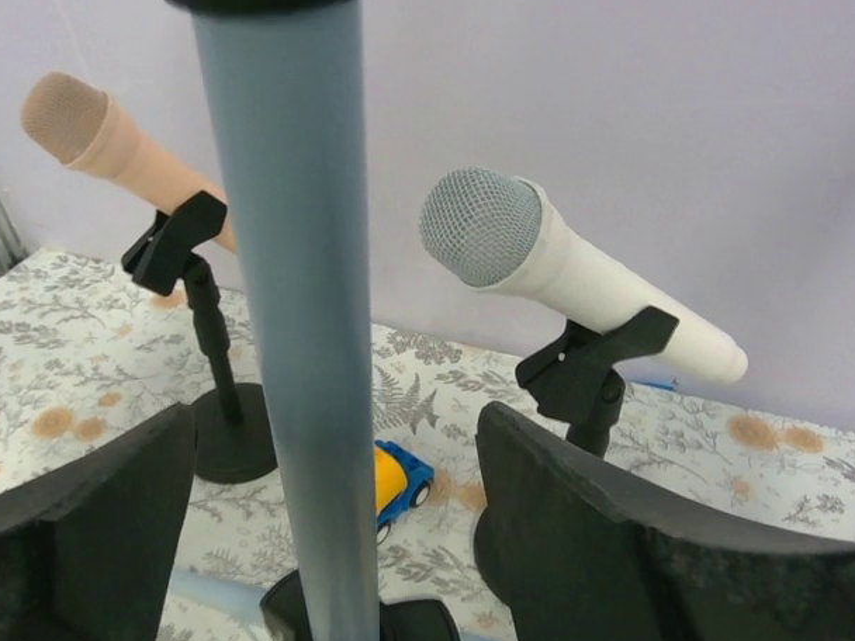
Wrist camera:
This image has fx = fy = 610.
Sliding the camera sideways to centre the black round-based mic holder @ <235, 444>, which way should it move, right or left? Answer in JSON.
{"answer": "left"}

To slide the black round-based mic holder @ <235, 444> away from the centre of the photo, which side of it should I push, left or right? Answer in JSON.
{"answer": "right"}

